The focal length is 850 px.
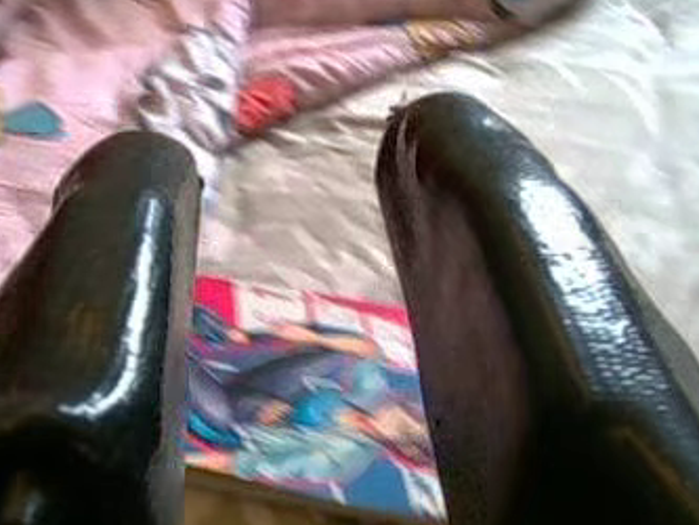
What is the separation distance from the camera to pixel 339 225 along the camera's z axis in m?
0.594

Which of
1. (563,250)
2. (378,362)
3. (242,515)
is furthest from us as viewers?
(378,362)

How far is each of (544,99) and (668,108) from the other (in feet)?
0.339

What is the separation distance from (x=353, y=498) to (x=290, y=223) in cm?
24.6

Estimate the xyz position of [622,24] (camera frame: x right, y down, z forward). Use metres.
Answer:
(0.273, -0.240, 0.875)

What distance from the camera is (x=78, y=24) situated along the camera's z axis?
0.805 meters

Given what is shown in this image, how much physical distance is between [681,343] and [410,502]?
1.115 ft

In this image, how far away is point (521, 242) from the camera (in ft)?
0.236

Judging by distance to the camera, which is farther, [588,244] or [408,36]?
[408,36]

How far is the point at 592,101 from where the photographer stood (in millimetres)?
748

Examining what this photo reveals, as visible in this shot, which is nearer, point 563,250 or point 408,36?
point 563,250

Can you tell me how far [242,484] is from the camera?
40.7cm

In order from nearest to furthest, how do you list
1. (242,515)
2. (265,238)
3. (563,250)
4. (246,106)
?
(563,250) < (242,515) < (265,238) < (246,106)

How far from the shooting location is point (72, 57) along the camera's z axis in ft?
2.222

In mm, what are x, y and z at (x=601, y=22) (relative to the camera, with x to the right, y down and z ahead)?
(253, -243, 878)

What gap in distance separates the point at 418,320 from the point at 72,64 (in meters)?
0.638

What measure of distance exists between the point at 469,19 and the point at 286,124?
0.788 feet

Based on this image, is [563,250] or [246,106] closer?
[563,250]

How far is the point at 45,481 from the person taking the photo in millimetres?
69

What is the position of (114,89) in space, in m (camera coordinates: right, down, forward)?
(-0.185, -0.135, 0.647)

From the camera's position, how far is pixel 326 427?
0.435m

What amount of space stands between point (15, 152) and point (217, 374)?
22.4cm

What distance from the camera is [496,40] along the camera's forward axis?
0.834 m
